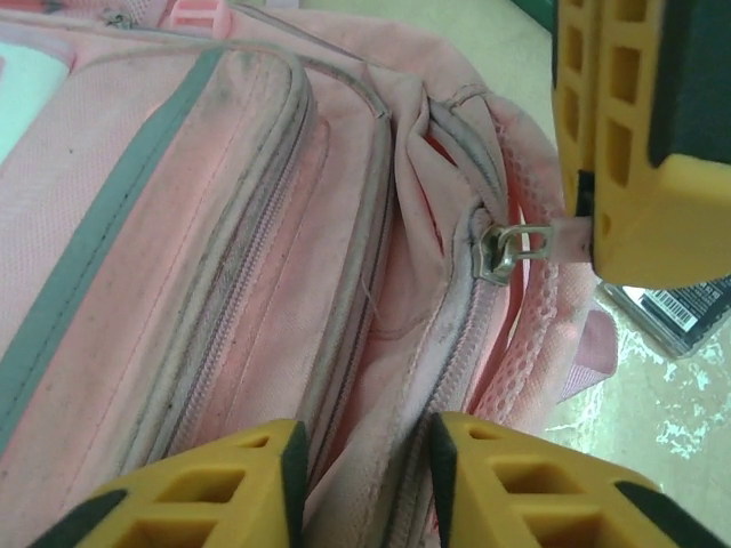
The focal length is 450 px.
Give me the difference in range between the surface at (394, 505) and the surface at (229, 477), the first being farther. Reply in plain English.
About 22 mm further away.
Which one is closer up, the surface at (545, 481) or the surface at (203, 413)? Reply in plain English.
The nearer one is the surface at (545, 481).
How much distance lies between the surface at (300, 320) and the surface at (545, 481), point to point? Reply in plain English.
roughly 81 mm
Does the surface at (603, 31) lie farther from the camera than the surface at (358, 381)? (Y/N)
N
